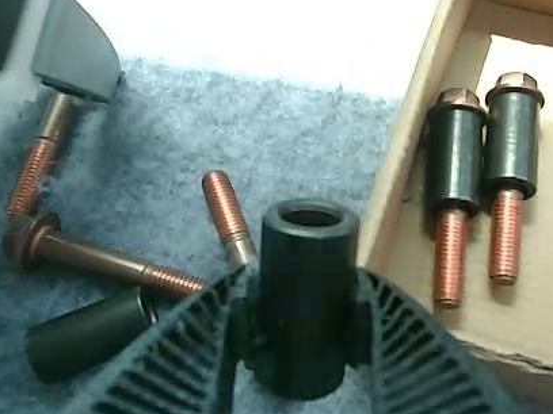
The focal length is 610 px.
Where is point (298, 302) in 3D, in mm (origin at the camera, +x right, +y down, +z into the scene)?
(4, 17, 111)

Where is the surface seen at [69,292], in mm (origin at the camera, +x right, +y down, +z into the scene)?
(-66, 27, 208)

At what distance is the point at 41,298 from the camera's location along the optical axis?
20.8 centimetres

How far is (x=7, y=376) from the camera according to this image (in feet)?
0.651

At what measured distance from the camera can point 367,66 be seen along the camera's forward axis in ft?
0.776

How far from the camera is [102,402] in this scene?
0.293ft

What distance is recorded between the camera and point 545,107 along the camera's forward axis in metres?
0.220

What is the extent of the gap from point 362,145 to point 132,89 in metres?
0.092

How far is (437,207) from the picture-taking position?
196 mm

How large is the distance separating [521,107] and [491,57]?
0.040m

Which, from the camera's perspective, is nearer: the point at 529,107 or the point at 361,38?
the point at 529,107

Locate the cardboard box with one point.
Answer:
[424,127]

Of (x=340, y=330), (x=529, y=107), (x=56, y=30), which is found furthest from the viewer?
(x=529, y=107)

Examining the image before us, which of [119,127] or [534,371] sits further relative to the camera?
[119,127]

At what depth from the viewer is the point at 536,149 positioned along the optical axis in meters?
0.198

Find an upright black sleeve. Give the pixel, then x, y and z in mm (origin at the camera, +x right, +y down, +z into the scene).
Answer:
[309, 250], at (6, 8, 108)

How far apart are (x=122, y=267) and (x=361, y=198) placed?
0.269ft

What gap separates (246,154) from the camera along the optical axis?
22.4cm

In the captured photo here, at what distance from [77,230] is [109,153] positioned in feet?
0.101
